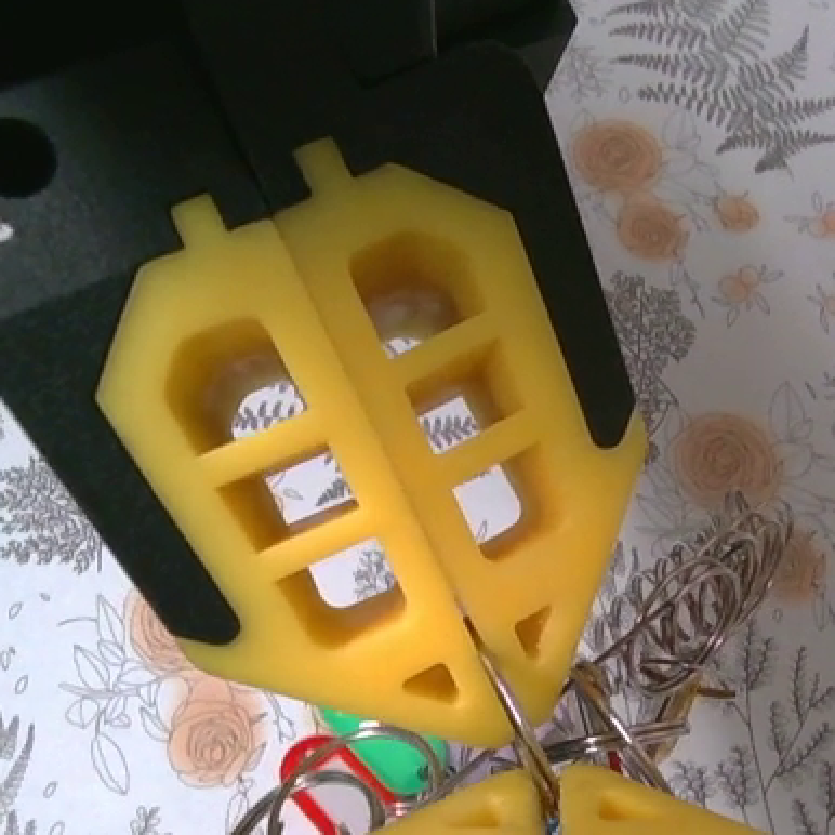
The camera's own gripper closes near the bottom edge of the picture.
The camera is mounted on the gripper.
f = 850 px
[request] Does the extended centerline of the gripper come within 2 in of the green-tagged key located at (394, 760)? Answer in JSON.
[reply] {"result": false}
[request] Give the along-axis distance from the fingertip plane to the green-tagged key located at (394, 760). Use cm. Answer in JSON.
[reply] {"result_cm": 12.8}
